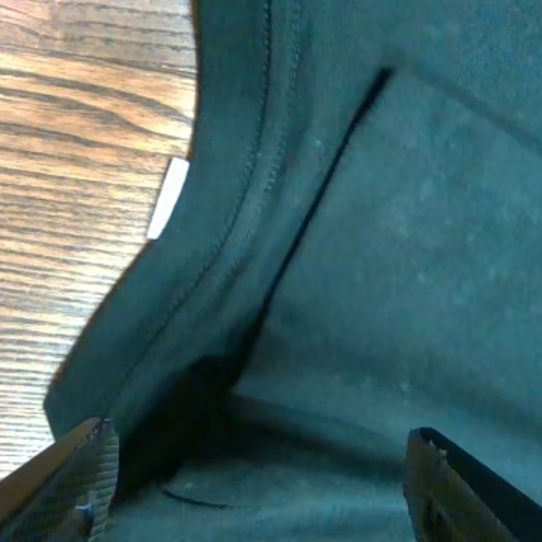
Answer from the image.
What's the planar correction from the current tool axis to the black fabric at x=441, y=261? (Unit: inches)
Right: 2.3 inches, up: 0.1 inches
In a straight line, how far is the white tag from the fingertips? (Unit: inches)
About 3.4 inches
The black fabric at x=441, y=261: still ahead of the fingertips after they advance 2 inches in the direction they face? (Y/N)
Y
